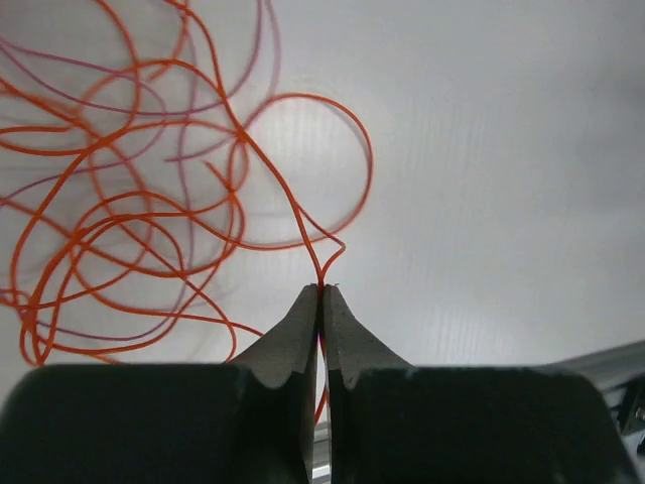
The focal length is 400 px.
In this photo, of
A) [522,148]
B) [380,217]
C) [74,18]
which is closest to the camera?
[74,18]

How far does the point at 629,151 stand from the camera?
11.48 inches

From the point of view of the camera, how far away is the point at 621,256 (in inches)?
13.11

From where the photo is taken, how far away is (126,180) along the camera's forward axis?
0.177m

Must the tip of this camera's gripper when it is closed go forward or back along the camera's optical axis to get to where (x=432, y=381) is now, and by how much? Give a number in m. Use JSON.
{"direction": "back", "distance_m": 0.118}

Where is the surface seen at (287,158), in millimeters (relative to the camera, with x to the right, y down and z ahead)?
(-19, -45, 201)

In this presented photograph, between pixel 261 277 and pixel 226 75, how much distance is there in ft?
0.338

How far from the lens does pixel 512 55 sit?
0.749ft

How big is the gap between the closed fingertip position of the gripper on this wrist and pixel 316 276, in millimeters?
80

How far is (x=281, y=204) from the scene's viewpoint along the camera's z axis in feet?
0.682

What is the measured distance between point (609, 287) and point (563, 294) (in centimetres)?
5.7

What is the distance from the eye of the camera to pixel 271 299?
0.737 feet

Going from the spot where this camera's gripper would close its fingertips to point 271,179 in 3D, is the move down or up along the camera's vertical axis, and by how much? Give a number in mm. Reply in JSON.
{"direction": "up", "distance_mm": 52}

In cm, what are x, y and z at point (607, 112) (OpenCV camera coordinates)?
(19.5, -9.4, 27.0)

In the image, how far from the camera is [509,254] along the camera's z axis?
28.3 centimetres

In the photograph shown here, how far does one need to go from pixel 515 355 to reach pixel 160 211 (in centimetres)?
29.4

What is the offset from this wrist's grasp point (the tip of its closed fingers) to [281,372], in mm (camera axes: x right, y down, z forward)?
(-6, 5, -78)

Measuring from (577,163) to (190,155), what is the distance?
260 mm

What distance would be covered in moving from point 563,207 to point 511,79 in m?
0.109

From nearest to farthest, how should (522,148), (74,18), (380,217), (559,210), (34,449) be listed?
(34,449), (74,18), (380,217), (522,148), (559,210)

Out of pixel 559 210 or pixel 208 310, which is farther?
pixel 559 210

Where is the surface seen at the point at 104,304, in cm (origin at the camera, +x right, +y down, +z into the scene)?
(-10.7, 2.7, 19.1)

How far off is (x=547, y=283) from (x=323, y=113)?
229 millimetres

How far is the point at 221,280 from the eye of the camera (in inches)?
8.25

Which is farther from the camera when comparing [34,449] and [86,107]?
[86,107]

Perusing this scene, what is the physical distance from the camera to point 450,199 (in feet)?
0.810
